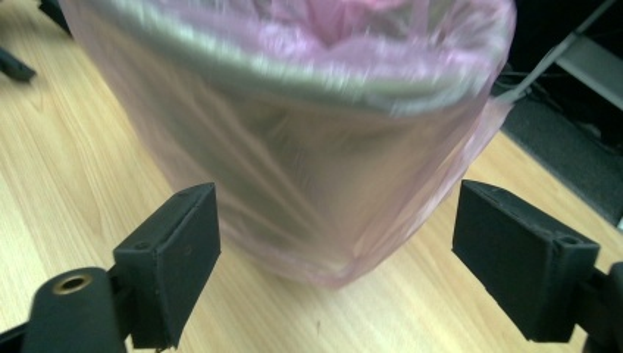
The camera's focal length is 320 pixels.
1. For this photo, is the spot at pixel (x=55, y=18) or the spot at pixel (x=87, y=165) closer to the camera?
The spot at pixel (x=87, y=165).
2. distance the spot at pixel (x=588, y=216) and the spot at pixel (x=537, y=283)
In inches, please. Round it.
18 inches.
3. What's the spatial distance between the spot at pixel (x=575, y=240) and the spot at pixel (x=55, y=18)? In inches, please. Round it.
18 inches.
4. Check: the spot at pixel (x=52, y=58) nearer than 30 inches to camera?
Yes.
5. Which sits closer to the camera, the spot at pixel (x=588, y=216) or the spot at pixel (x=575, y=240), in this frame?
The spot at pixel (x=575, y=240).
